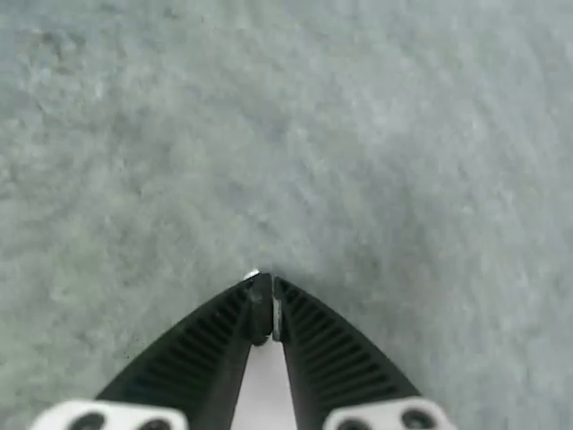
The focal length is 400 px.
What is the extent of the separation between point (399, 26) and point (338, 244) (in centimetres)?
8.4

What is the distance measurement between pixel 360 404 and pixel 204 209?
7.5 centimetres

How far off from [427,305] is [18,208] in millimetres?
142

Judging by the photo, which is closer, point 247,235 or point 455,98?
point 247,235

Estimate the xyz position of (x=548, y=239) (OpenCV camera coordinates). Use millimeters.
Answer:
(115, 11, 183)

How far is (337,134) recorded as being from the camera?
14.3 cm

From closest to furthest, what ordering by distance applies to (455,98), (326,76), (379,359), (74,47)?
(379,359) → (74,47) → (326,76) → (455,98)

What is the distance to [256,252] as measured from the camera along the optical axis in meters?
0.13

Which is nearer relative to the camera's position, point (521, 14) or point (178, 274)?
point (178, 274)

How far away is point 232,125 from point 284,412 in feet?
0.32

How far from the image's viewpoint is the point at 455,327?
0.17m

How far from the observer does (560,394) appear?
7.51 inches

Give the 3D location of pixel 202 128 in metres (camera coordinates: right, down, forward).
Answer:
(-0.029, -0.027, 0.127)

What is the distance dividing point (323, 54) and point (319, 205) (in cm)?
5.3

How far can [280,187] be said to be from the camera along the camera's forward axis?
0.14 meters

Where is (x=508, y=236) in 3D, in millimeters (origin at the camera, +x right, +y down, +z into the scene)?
(92, 9, 175)

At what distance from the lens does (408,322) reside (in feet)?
0.52

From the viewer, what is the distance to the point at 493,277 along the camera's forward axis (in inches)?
6.78

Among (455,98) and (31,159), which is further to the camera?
(455,98)

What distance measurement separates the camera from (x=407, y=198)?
155mm

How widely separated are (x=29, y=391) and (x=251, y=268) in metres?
0.07

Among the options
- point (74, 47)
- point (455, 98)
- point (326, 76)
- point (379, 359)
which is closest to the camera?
point (379, 359)

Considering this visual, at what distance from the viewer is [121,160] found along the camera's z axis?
0.389ft
